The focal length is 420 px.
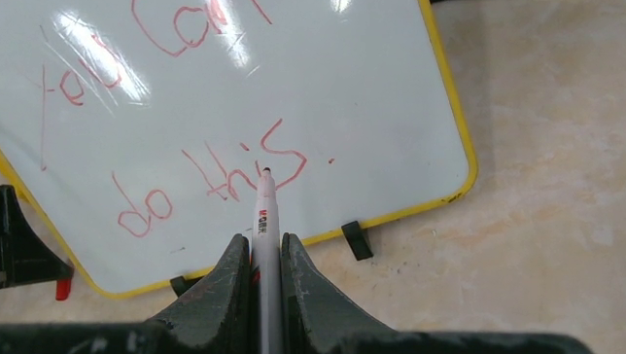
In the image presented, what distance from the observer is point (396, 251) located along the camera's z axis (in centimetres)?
33.4

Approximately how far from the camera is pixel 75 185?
334mm

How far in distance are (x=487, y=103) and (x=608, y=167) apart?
0.326 ft

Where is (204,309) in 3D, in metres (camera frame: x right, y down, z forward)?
(-0.021, 0.026, 0.080)

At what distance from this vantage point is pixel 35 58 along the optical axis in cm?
29.3

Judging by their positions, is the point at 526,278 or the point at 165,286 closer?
the point at 526,278

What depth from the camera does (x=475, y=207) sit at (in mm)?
328

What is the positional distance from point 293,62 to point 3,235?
1.040ft

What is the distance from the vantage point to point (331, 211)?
319mm

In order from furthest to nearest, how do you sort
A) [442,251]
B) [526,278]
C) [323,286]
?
[442,251]
[526,278]
[323,286]

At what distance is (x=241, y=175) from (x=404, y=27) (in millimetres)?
152

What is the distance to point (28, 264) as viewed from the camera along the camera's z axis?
0.39 m

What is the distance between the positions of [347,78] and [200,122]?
0.11 meters

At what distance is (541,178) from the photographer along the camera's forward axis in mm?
320

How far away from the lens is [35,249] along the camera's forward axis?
0.40 meters

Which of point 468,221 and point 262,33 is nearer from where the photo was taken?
point 262,33

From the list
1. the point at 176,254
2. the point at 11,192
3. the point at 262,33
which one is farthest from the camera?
the point at 11,192

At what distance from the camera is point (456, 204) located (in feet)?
1.10

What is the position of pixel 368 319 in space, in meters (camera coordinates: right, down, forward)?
(0.011, 0.027, 0.081)

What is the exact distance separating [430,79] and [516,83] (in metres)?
0.13

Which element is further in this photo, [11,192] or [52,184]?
[11,192]

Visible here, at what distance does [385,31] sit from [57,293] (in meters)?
0.43

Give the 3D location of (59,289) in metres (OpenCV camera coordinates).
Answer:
(-0.278, 0.123, 0.436)
